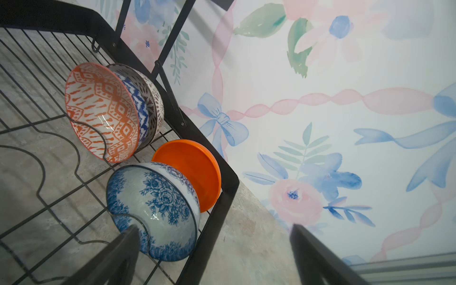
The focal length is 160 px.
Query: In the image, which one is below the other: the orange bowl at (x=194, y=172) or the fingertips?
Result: the fingertips
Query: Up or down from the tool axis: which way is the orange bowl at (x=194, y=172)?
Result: down
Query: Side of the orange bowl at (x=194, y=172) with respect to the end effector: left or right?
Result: left
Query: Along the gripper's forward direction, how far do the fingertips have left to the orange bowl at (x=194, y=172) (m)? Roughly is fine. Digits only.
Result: 0.14
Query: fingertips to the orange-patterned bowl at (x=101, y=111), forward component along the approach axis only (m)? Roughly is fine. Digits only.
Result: 0.17
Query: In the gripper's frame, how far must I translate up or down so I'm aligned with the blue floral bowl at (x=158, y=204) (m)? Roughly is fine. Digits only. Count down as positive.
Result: 0.08
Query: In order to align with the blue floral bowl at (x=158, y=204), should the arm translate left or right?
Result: left
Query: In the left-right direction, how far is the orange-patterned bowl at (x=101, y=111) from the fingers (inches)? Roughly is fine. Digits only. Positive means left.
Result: 7
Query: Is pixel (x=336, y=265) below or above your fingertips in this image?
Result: below
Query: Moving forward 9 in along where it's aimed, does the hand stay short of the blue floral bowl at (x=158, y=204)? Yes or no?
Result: no
